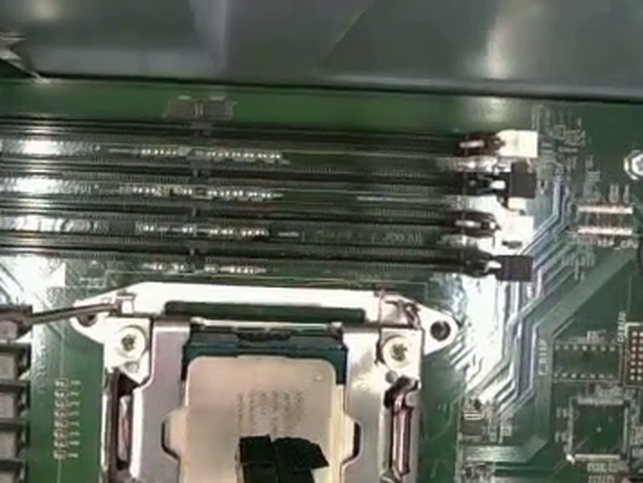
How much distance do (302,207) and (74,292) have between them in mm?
64

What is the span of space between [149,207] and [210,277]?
25mm

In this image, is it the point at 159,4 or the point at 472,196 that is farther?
the point at 472,196

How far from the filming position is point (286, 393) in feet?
0.615

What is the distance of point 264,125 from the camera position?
187mm

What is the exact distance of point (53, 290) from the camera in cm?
18.4

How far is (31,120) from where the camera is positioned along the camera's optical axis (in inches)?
7.02

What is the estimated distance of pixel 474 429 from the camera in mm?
204

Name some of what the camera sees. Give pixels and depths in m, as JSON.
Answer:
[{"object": "cpu cover", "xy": [400, 409], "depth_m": 0.194}]

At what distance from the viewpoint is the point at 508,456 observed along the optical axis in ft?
0.675

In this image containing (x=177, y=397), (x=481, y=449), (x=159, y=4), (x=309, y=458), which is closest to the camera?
(x=159, y=4)

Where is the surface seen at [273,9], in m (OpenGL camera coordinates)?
(-0.008, 0.038, -0.116)

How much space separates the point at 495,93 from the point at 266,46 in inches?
2.98

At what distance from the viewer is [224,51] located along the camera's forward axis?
15.2cm

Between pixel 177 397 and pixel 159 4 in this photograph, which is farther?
pixel 177 397

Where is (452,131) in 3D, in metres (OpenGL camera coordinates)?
(0.034, 0.029, -0.194)

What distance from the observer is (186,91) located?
18.4 cm
